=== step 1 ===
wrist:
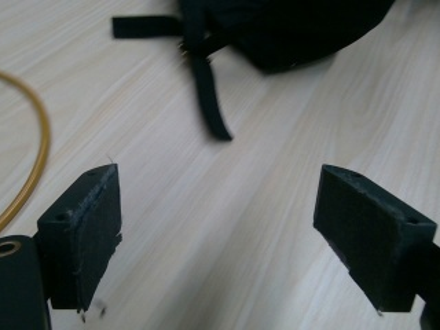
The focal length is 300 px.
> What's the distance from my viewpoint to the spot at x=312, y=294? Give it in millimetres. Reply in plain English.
Along the camera's viewing axis, the spot at x=312, y=294 is 150 millimetres out.
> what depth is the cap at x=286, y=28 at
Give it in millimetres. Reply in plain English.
The range from the camera to the cap at x=286, y=28 is 212 millimetres.
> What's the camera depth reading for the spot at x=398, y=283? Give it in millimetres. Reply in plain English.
In this image, the depth of the spot at x=398, y=283 is roughly 73 millimetres.
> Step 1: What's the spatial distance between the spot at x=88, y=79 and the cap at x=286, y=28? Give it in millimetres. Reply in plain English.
distance from the spot at x=88, y=79 to the cap at x=286, y=28 is roughly 145 millimetres
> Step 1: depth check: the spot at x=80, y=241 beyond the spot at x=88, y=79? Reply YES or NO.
NO
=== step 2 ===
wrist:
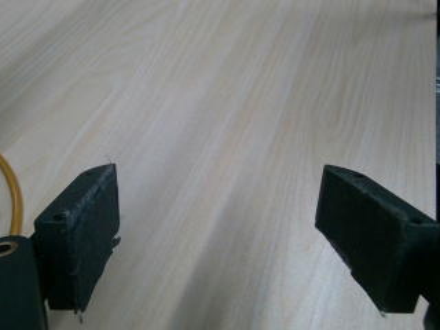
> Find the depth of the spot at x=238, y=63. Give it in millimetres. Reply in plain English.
The depth of the spot at x=238, y=63 is 247 millimetres.
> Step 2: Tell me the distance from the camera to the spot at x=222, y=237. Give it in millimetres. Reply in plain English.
The range from the camera to the spot at x=222, y=237 is 170 millimetres.
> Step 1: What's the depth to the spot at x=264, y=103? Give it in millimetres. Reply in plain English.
Measured from the camera, the spot at x=264, y=103 is 216 millimetres away.
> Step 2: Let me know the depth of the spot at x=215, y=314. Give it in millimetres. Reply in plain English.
The spot at x=215, y=314 is at a depth of 149 millimetres.
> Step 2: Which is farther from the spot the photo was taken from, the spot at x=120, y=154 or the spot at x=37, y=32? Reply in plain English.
Of the spot at x=120, y=154 and the spot at x=37, y=32, the one farther from the camera is the spot at x=37, y=32.
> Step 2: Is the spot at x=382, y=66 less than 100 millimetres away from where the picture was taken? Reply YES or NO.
NO
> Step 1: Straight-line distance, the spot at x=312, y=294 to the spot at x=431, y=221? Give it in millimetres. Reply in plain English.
The Euclidean distance from the spot at x=312, y=294 to the spot at x=431, y=221 measures 95 millimetres.
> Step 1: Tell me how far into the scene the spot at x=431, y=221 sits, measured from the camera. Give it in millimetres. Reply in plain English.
The estimated depth of the spot at x=431, y=221 from the camera is 70 millimetres.
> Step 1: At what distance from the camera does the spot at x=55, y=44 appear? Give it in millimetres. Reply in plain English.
The spot at x=55, y=44 lies at roughly 223 millimetres from the camera.
